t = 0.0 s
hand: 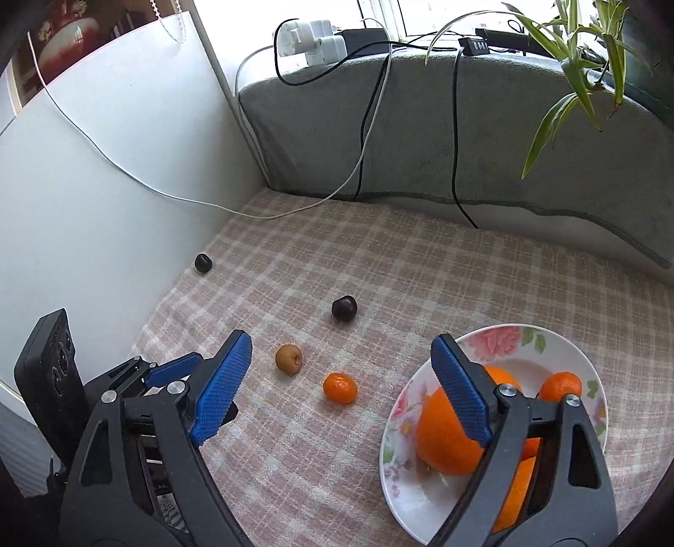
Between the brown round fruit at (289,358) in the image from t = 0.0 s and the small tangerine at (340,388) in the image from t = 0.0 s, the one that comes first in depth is the small tangerine.
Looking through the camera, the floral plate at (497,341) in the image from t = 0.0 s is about 16.6 cm away.
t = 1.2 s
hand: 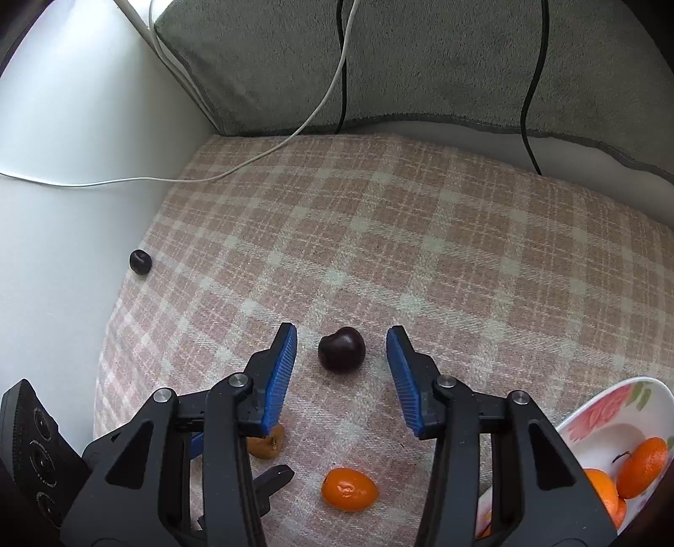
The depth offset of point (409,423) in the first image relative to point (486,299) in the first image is -6.8 cm.
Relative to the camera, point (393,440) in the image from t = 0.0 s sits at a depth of 14.0 cm.
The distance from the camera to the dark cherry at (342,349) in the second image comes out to 12.1 cm.
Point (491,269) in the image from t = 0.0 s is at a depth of 23.8 cm.
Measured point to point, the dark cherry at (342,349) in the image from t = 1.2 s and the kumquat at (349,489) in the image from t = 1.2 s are 7.3 cm apart.
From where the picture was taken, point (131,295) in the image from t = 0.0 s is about 30.1 cm away.
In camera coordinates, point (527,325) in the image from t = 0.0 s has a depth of 15.9 cm.
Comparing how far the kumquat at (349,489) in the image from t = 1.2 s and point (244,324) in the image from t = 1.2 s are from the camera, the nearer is the kumquat at (349,489) in the image from t = 1.2 s.
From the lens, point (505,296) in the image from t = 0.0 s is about 21.3 cm away.
